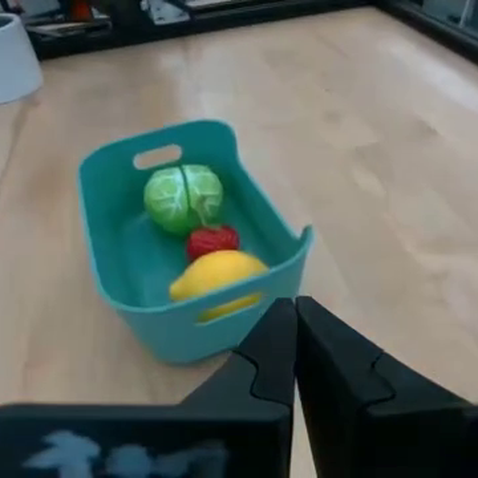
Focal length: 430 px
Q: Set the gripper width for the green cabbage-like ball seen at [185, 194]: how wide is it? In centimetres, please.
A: Approximately 5.1 centimetres.
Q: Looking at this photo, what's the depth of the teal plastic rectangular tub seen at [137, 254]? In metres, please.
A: Close to 0.288 metres.
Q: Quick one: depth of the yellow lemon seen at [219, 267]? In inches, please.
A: That's 8.5 inches.
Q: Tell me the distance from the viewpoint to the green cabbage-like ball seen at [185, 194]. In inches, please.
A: Close to 10.9 inches.
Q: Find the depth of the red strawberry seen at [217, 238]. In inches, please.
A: Roughly 10.1 inches from the viewpoint.
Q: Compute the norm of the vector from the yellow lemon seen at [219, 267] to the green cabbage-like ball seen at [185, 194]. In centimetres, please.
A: That's roughly 7.9 centimetres.
